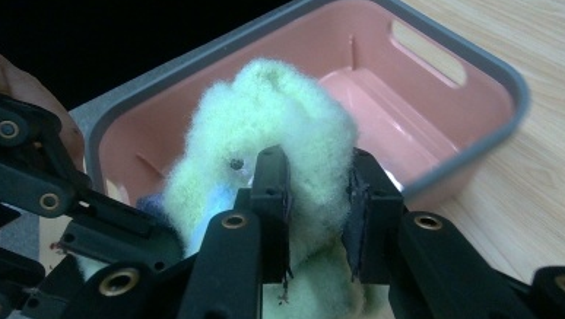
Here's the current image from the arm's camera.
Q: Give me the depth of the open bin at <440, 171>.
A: Its depth is about 164 millimetres.
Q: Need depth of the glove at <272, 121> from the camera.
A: It's 90 millimetres away.
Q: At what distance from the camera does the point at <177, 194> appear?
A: Roughly 94 millimetres from the viewpoint.
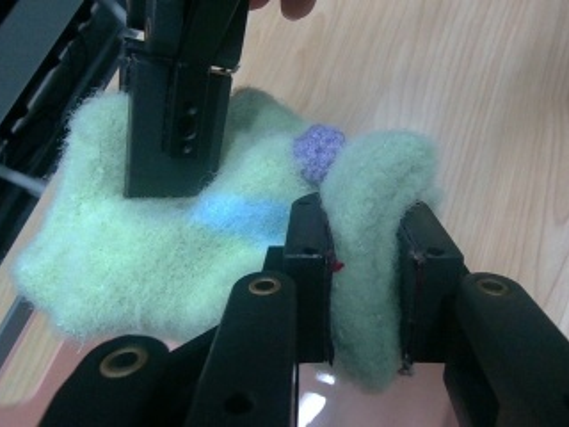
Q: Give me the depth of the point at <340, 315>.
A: Its depth is about 80 millimetres.
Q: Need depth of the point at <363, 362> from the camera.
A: It's 80 millimetres away.
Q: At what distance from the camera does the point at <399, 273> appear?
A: Roughly 79 millimetres from the viewpoint.
